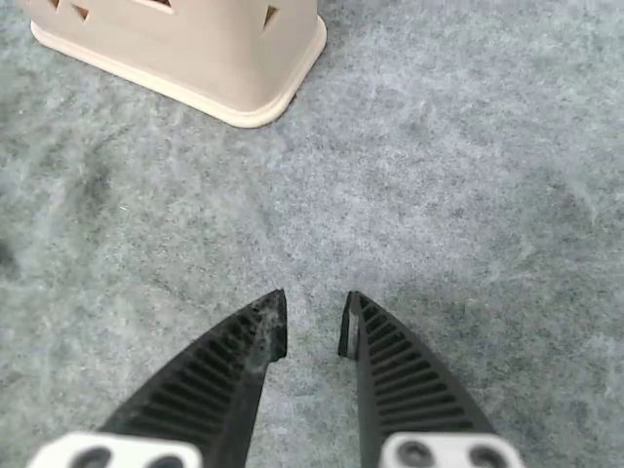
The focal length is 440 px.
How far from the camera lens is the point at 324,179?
7.33 inches

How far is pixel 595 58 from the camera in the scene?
202 mm

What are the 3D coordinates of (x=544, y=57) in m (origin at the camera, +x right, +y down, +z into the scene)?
(0.103, -0.082, 0.204)

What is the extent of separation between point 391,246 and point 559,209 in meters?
0.069

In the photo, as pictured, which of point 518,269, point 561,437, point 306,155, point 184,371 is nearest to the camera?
point 184,371

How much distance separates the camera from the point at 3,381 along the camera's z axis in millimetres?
160

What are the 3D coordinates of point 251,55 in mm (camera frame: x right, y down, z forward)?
(-27, -68, 166)

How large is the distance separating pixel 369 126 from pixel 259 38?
0.194ft

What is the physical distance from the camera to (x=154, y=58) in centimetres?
18.5

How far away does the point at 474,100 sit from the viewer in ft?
0.647

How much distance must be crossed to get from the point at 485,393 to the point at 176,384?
4.30 inches

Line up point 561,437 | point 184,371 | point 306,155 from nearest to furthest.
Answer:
point 184,371 → point 561,437 → point 306,155

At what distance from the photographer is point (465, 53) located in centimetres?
20.7

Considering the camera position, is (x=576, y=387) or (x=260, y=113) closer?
(x=576, y=387)

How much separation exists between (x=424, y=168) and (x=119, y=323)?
0.136 m

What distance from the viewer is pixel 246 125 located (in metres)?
0.193

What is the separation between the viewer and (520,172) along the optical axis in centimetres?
18.3

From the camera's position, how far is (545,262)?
0.168m

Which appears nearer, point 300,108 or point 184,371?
point 184,371

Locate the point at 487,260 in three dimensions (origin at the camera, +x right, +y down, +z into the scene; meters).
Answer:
(0.064, 0.010, 0.170)

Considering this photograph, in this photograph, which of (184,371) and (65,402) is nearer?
(184,371)

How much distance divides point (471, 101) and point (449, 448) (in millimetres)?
162

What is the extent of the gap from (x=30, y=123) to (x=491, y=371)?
8.72 inches
